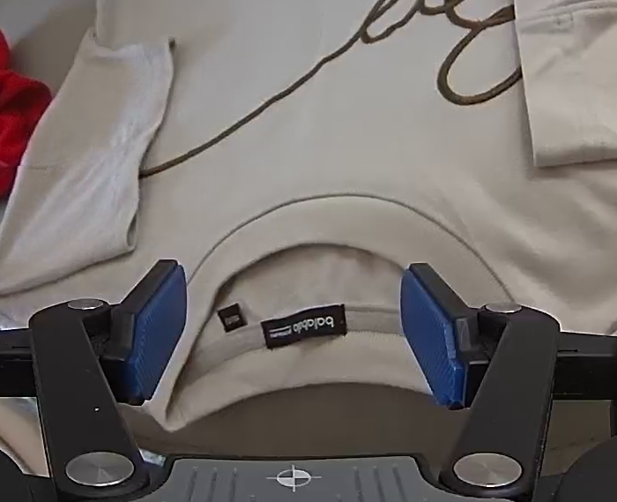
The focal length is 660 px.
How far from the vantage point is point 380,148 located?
9.99 inches

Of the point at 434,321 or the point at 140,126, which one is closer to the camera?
the point at 434,321

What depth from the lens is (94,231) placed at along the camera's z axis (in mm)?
331

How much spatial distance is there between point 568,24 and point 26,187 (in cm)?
31.1

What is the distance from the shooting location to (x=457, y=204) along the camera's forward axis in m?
0.228

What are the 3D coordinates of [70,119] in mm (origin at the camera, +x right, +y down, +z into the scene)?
(-151, -80, 391)

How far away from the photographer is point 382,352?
230 mm

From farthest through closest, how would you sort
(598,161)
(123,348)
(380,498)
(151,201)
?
1. (151,201)
2. (598,161)
3. (123,348)
4. (380,498)

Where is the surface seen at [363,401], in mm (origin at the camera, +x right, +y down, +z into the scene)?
(20, 56, 237)

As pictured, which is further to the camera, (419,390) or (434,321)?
(419,390)

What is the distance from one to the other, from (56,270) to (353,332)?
0.180 meters

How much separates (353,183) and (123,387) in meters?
0.173

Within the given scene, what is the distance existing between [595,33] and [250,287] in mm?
168

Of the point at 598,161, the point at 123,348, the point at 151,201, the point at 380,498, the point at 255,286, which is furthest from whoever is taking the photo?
the point at 151,201

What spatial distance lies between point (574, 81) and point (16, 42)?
519 millimetres

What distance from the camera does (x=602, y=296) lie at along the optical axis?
19.9 cm

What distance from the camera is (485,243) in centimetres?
21.9

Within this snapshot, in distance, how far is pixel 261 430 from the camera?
258mm

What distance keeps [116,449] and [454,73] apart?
0.222 metres

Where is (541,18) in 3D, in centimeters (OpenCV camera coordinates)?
(9.2, -8.8, 23.4)

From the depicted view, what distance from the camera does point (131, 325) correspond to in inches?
3.85

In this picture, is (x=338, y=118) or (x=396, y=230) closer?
(x=396, y=230)

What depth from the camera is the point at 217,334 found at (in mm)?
268
